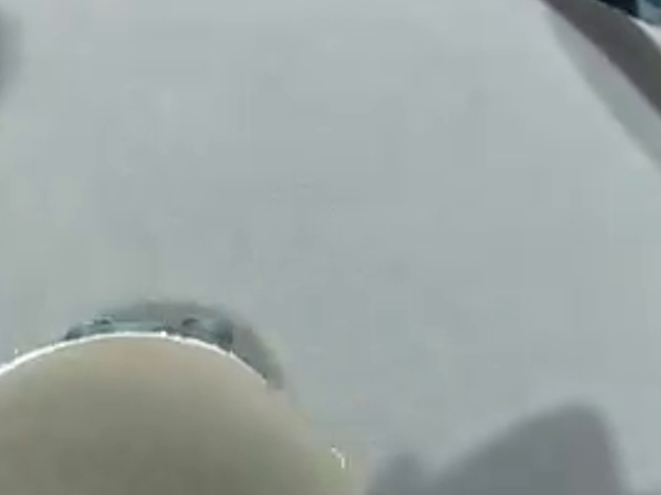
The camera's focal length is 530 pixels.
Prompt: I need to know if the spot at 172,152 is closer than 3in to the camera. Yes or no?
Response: No.

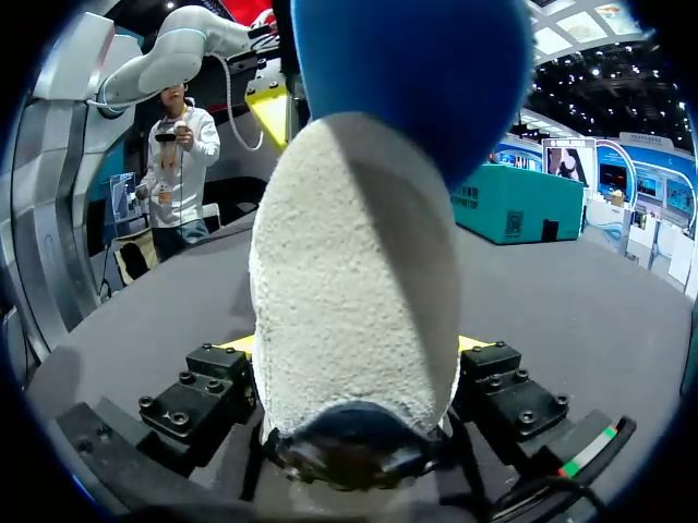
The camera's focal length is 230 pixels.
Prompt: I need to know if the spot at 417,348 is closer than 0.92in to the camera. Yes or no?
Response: No.

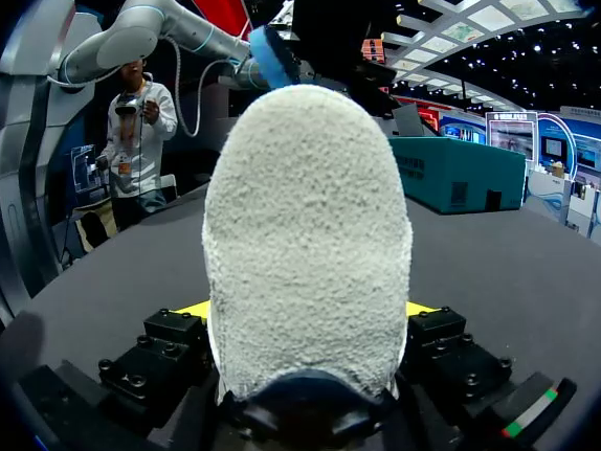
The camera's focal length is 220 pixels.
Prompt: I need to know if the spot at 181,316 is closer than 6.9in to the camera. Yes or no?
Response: Yes.

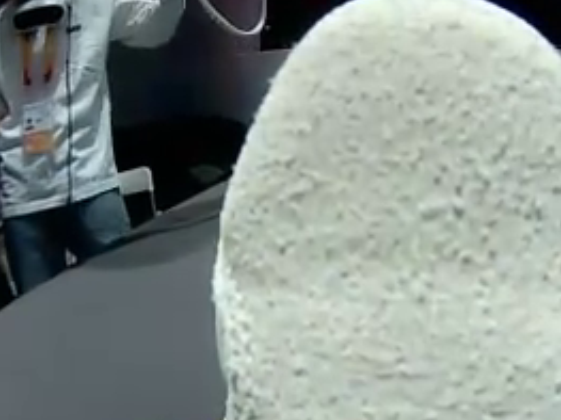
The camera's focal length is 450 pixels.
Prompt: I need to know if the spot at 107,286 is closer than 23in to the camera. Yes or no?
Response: Yes.

